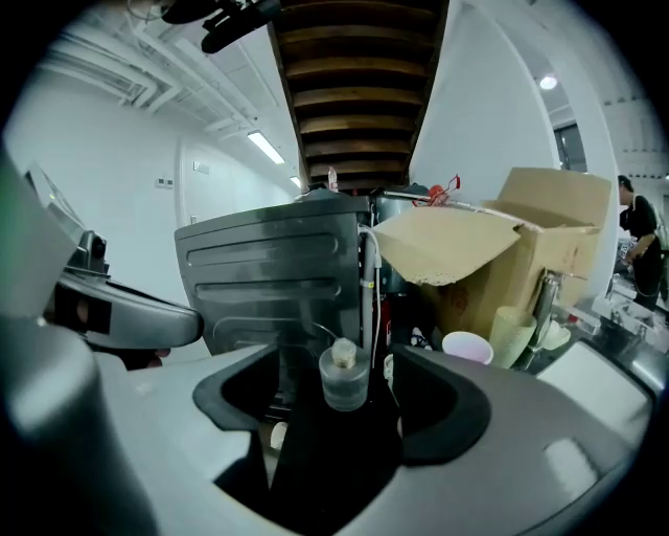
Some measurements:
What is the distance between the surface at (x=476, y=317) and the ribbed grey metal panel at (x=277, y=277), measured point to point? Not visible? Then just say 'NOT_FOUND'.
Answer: Around 20.0 inches
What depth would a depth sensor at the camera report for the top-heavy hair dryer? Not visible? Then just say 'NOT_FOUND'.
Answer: NOT_FOUND
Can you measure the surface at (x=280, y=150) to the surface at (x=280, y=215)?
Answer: Around 142.0 inches
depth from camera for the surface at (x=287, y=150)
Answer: Around 112.7 inches
